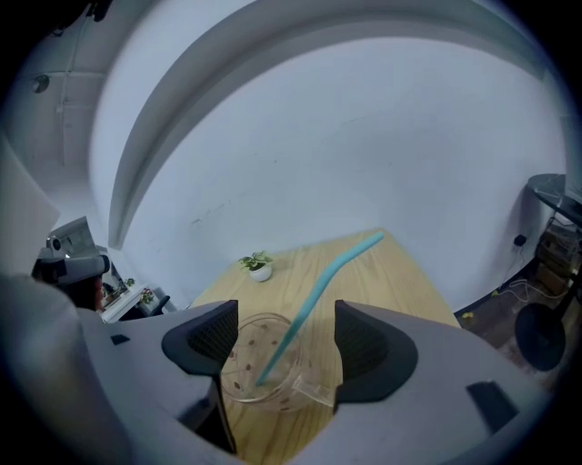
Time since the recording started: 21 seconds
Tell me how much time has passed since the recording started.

21 seconds

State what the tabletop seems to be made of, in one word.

Wood

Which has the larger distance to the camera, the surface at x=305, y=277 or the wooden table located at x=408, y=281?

The surface at x=305, y=277

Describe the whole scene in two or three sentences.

A gripper with dark finger pads is held over a light wooden table, with a clear container and a long blue-green stick between its fingers. A little green plant in a white pot sits further back on the table. Behind it is a plain white wall, with dark furniture and cables off to the right.

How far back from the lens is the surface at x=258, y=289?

Roughly 341 mm

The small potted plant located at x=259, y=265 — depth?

Roughly 354 mm

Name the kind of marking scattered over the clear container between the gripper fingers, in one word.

Spots

